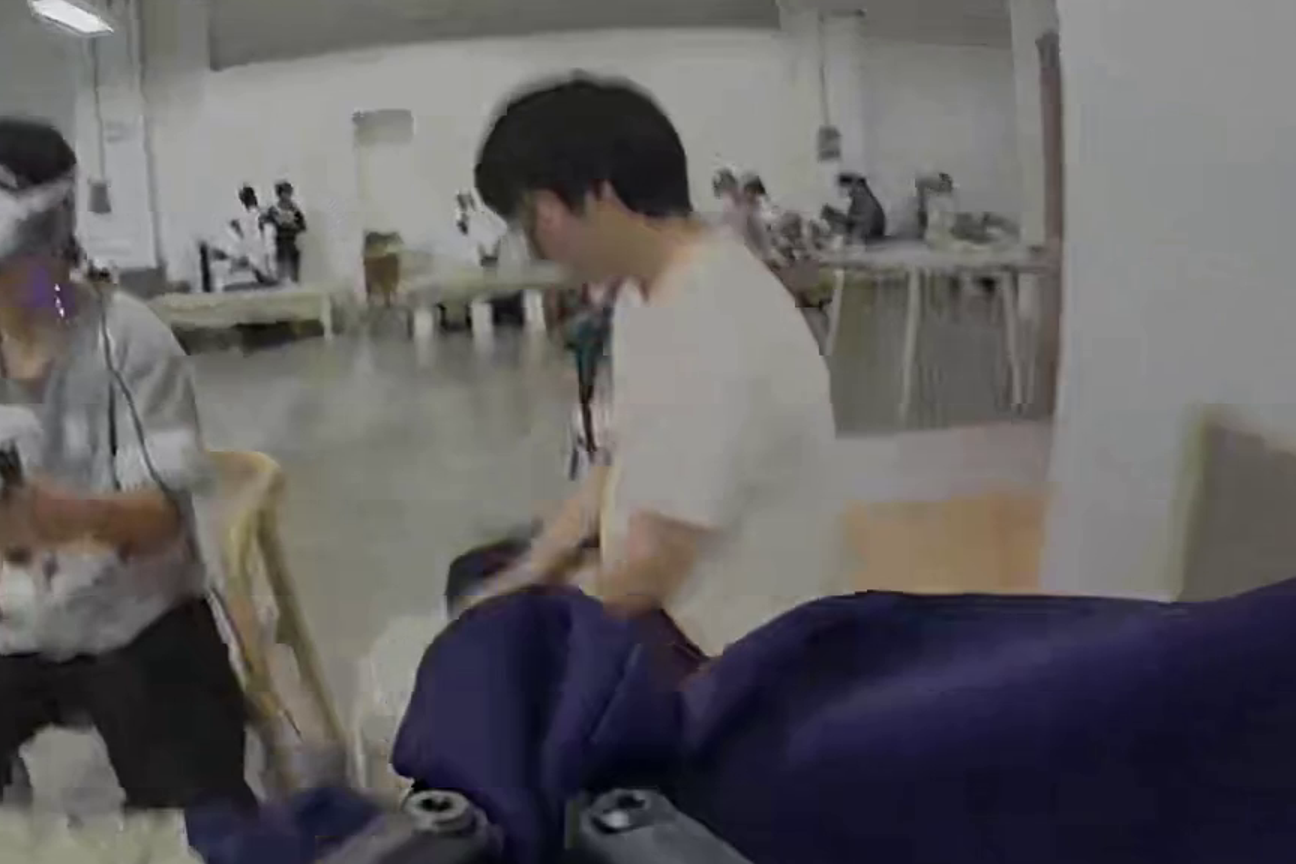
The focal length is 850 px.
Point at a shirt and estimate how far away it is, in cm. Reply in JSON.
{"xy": [716, 368], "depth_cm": 90.0}
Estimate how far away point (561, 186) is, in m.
0.969
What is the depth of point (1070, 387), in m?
1.231
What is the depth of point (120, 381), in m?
1.087
